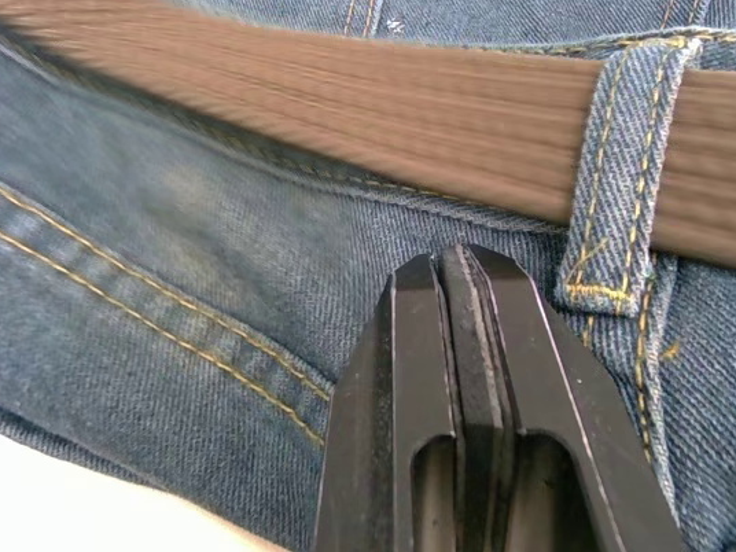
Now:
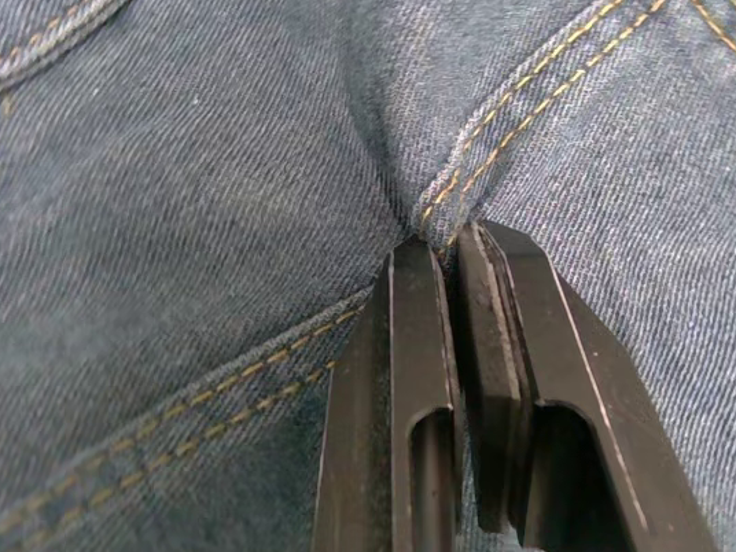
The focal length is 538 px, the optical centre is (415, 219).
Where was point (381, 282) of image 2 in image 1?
on the gripper
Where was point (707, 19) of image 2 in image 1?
out of view
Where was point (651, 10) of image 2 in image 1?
out of view
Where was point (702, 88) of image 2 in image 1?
out of view
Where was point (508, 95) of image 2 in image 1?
out of view
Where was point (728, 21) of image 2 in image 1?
out of view
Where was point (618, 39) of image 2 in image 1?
out of view
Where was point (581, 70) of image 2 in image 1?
out of view
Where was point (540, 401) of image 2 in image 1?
on the gripper
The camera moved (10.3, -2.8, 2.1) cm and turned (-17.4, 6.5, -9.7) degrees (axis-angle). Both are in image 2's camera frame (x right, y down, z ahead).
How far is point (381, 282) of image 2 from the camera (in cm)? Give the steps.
Same point in image 1: it moves with the camera, so can't triangulate
Depth ≈ 7.6 cm
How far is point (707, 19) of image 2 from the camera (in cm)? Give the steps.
Same point in image 1: out of view, so can't triangulate
Depth ≈ 11.1 cm
